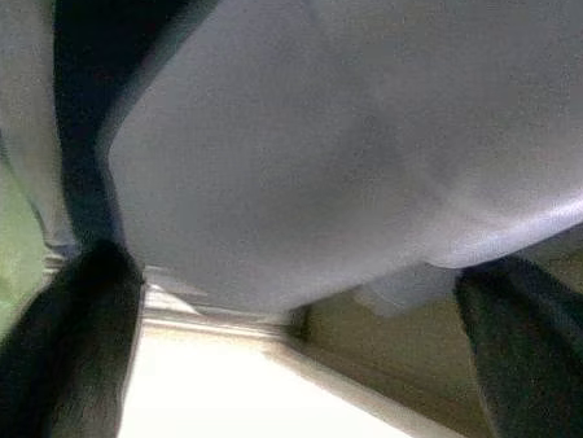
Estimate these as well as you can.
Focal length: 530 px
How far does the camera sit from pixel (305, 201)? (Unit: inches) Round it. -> Around 3 in.
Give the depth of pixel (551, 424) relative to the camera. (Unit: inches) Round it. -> Maybe 3 in.
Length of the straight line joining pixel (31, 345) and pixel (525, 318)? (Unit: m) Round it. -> Close to 0.07 m.
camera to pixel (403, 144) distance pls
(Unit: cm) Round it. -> 8 cm or so.
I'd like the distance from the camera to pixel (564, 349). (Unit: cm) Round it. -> 7 cm.
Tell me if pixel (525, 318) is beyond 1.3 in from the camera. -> yes
